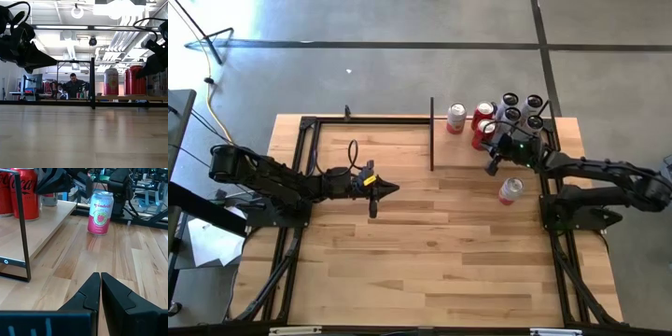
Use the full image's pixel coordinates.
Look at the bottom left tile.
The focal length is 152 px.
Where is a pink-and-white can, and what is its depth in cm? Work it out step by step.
Position in the image: (100, 212)
Endpoints: (97, 234), (103, 191)
Apparent size = sqrt((103 - 97)**2 + (234 - 191)**2) = 43 px
Real size ~ 12.4 cm
Depth = focal length * real size / apparent size = 152 * 12.4 / 43 = 43.8 cm
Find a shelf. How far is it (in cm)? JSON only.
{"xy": [7, 238], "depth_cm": 30.7}
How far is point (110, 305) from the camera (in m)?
0.08
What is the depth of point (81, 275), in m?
0.31
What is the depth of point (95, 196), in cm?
42.0
